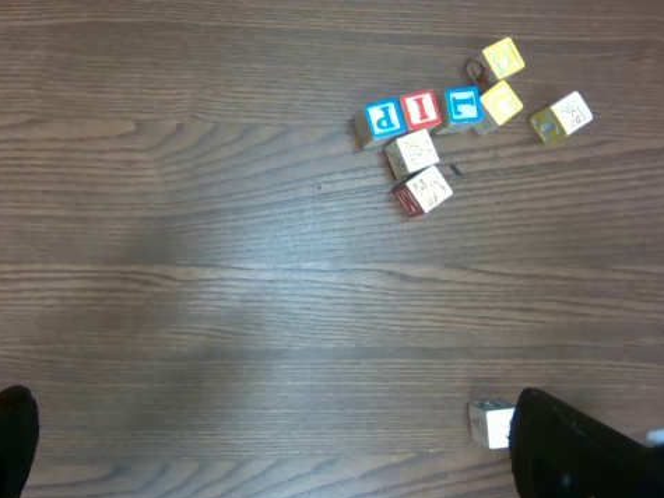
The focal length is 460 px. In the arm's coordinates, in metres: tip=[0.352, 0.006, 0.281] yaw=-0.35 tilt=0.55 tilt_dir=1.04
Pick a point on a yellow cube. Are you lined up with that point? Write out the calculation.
Yellow cube: pixel (496, 63)
Going straight down, the gripper lands at: (228, 322)
Offset right in the picture ≈ 0.226 m
Offset up in the picture ≈ 0.223 m
Picture right, in the arm's axes = (cos(yaw), sin(yaw)) = (cos(-0.35), sin(-0.35)) = (0.939, -0.343)
Picture up, in the arm's axes = (-sin(yaw), cos(yaw)) = (0.343, 0.939)
Move = offset right × picture right + offset up × picture up = 0.226 × (0.939, -0.343) + 0.223 × (0.343, 0.939) = (0.289, 0.132) m
New position = tip + move = (0.352, 0.006) + (0.289, 0.132) = (0.641, 0.138) m
Distance to move = √(0.289² + 0.132²) = 0.318 m
Lined up (within 0.02 m)? 0.318 ≥ 0.02, so no
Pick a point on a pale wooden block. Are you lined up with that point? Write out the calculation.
Pale wooden block: pixel (410, 153)
Going straight down, the gripper lands at: (228, 322)
Offset right in the picture ≈ 0.148 m
Offset up in the picture ≈ 0.141 m
Picture right, in the arm's axes = (cos(yaw), sin(yaw)) = (cos(-0.35), sin(-0.35)) = (0.939, -0.343)
Picture up, in the arm's axes = (-sin(yaw), cos(yaw)) = (0.343, 0.939)
Move = offset right × picture right + offset up × picture up = 0.148 × (0.939, -0.343) + 0.141 × (0.343, 0.939) = (0.187, 0.082) m
New position = tip + move = (0.352, 0.006) + (0.187, 0.082) = (0.539, 0.088) m
Distance to move = √(0.187² + 0.082²) = 0.204 m
Lined up (within 0.02 m)? 0.204 ≥ 0.02, so no
